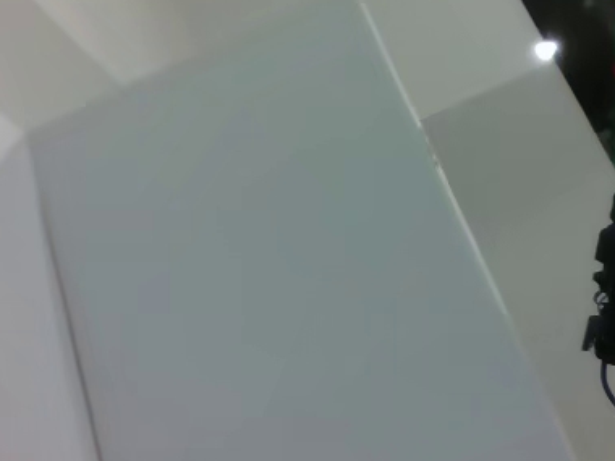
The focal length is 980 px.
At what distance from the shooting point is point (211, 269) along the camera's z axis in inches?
37.65

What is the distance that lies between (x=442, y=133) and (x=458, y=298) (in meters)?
1.358

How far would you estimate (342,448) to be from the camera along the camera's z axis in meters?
0.856

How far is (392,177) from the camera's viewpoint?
943mm

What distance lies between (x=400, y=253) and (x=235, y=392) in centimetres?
19.7

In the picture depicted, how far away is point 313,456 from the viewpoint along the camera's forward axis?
33.84 inches

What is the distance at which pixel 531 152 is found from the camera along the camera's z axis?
2124 mm

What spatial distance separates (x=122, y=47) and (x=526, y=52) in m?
0.948

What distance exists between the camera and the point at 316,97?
100.1 centimetres

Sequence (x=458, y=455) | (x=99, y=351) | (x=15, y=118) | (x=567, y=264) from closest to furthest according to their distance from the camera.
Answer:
(x=458, y=455), (x=99, y=351), (x=15, y=118), (x=567, y=264)

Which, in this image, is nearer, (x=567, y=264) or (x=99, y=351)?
(x=99, y=351)

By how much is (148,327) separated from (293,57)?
12.46 inches

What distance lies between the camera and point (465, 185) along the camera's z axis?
213.8 cm

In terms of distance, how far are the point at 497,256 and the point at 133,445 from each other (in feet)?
4.214

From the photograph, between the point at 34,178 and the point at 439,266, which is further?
the point at 34,178

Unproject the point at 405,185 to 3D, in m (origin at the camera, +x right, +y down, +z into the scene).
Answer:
(0.094, -0.043, 0.937)

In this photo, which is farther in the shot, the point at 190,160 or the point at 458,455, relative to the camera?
the point at 190,160

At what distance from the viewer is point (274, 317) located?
36.16 inches

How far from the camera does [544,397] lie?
0.830 meters

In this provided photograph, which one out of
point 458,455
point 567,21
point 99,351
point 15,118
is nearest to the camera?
point 458,455

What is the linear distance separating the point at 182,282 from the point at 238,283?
5.8cm

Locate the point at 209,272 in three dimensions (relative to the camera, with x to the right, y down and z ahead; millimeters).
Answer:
(-94, 41, 955)

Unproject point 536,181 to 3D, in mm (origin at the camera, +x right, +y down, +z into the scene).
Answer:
(490, -104, 2097)
